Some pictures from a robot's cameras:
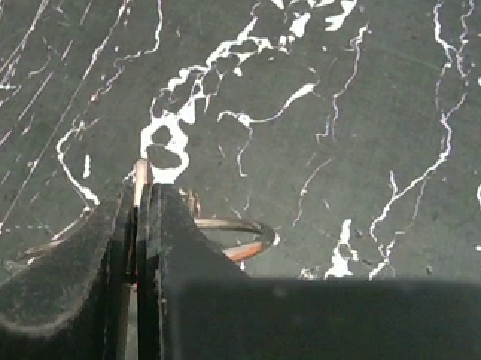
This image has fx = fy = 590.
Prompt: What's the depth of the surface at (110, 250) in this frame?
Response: Approximately 0.100m.

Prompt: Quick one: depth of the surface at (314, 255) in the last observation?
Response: Approximately 0.268m.

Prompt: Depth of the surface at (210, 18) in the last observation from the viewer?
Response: Approximately 0.295m.

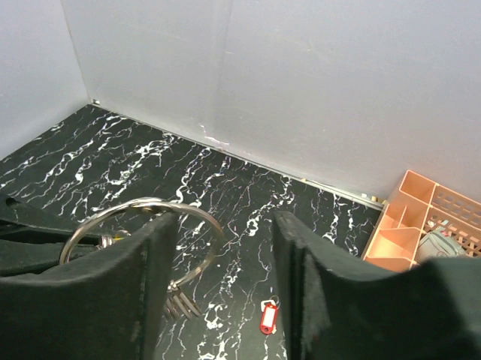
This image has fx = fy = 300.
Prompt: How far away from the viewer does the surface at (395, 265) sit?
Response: Approximately 0.504m.

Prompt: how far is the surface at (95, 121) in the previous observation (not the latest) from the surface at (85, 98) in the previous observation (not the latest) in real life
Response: Approximately 0.013m.

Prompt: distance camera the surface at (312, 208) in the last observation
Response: Approximately 0.660m.

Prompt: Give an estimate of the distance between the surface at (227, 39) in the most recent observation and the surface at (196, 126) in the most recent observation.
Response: Approximately 0.243m.

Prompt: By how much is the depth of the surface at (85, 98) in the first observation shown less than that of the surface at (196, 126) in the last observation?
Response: 0.502m.

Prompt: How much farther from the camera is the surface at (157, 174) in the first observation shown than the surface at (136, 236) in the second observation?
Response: 0.166m.

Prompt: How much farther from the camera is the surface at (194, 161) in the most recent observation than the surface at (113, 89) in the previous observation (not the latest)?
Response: 0.439m.

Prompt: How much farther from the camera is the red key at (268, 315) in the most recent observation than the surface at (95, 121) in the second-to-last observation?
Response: 0.208m.

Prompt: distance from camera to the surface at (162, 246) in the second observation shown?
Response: Approximately 0.122m.

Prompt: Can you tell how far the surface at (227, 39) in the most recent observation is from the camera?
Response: Approximately 0.606m.

